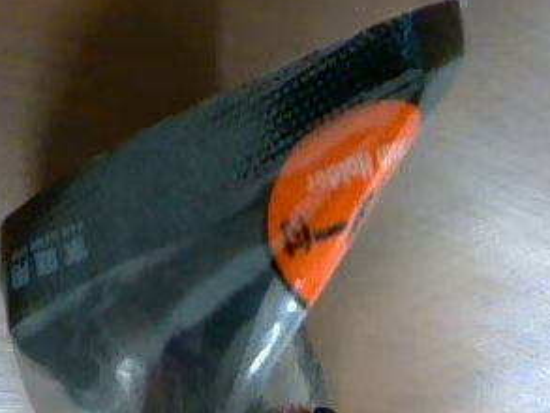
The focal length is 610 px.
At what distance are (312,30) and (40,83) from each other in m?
0.037

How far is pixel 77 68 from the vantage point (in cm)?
7.9

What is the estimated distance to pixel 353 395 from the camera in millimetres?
118

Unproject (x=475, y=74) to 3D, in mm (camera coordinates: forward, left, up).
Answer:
(92, -29, 19)

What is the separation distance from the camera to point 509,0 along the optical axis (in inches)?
3.46

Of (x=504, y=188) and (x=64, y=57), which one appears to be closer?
(x=64, y=57)

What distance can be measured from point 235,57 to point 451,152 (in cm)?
3.8

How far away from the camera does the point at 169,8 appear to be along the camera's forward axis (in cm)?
7.8

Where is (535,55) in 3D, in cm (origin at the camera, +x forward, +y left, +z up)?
(9.3, -3.8, 2.2)

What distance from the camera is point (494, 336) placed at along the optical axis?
0.118 m

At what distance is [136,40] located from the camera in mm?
79

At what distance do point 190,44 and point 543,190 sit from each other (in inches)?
2.50

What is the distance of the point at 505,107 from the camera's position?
0.314 ft

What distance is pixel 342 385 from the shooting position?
0.380 feet

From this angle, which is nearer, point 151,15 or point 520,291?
point 151,15

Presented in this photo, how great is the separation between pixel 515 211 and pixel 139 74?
0.066m

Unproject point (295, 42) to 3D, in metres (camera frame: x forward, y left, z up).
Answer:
(0.084, -0.003, 0.022)

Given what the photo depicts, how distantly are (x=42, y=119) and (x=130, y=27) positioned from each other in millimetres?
17

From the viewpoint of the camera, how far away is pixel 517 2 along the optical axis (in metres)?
0.088
